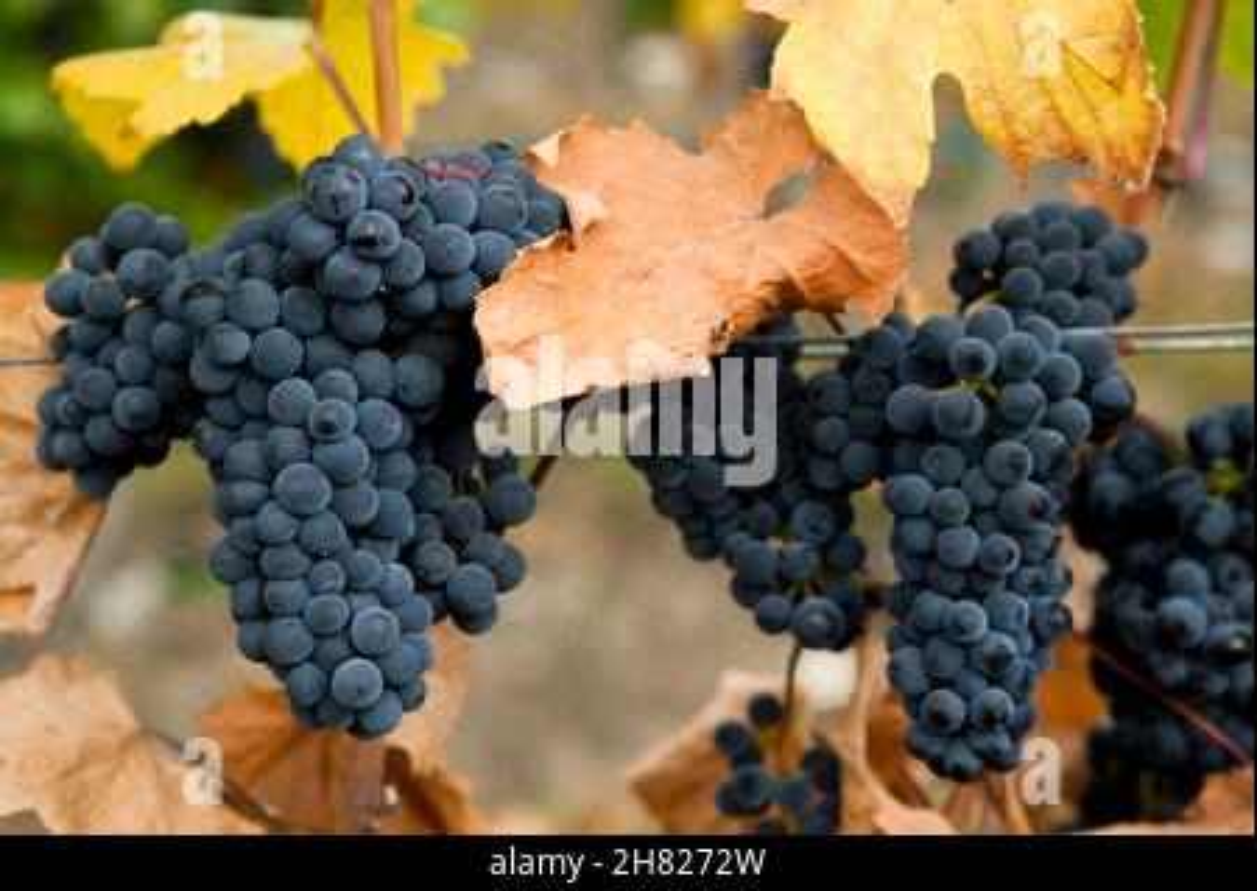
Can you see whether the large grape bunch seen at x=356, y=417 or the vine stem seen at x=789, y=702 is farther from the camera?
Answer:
the vine stem
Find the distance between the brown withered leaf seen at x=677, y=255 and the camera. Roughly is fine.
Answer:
It's 29 in away.
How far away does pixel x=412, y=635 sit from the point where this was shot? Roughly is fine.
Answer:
Close to 28 in.
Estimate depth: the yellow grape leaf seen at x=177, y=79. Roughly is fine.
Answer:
I'd say 32 in.
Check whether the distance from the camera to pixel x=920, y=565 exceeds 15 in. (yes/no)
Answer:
Yes.
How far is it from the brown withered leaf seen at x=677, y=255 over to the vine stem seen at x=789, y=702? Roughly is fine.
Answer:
~8 in
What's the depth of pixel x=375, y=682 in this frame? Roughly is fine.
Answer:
Maybe 27 in.
